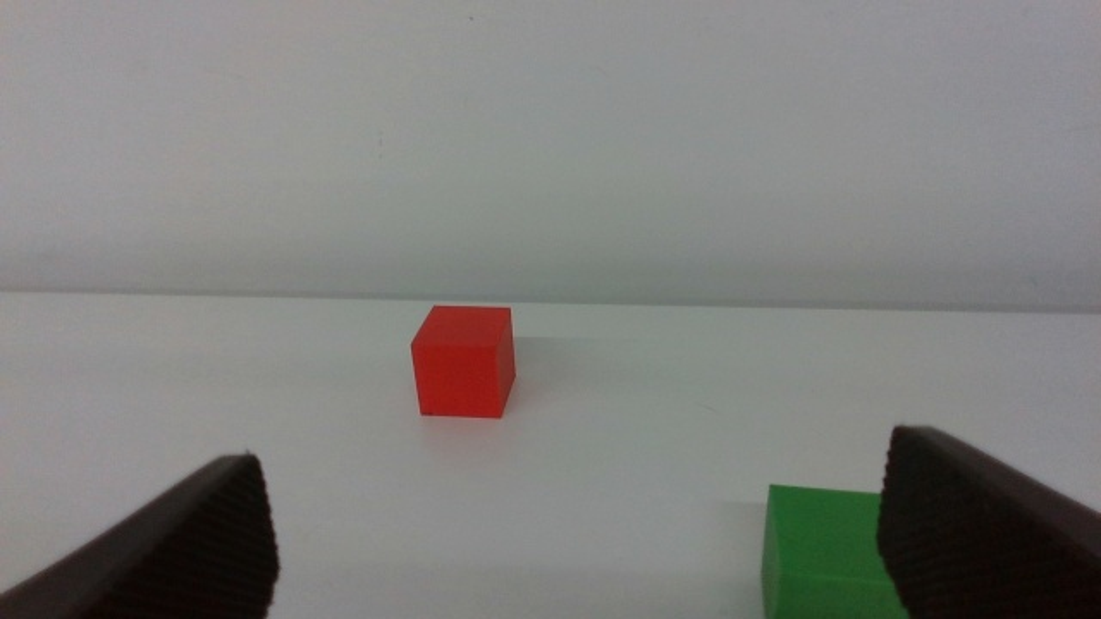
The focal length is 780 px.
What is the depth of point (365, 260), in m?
0.68
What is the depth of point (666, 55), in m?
0.57
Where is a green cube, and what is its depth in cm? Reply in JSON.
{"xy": [828, 549], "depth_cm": 28.2}
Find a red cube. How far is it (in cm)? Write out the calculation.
Position in the image: (461, 361)
Endpoints: (463, 306), (463, 416)
Size in the image = 416 - 306 = 110 px
Actual size: about 6.7 cm
Distance from the camera = focal length * actual size / size in the image = 780 * 6.7 / 110 = 47.5 cm
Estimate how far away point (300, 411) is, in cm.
47.2
